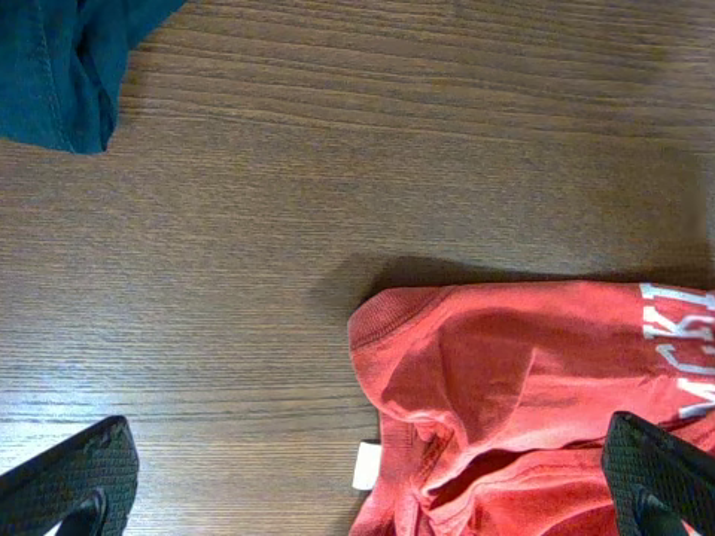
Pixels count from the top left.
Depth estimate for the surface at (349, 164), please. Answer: 232 mm
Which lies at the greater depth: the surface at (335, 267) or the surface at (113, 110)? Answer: The surface at (335, 267)
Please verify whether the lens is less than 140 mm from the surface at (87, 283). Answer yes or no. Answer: No
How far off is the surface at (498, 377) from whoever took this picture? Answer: 240 mm
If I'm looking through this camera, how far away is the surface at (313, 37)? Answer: 213 mm
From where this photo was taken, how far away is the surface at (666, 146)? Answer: 239 mm
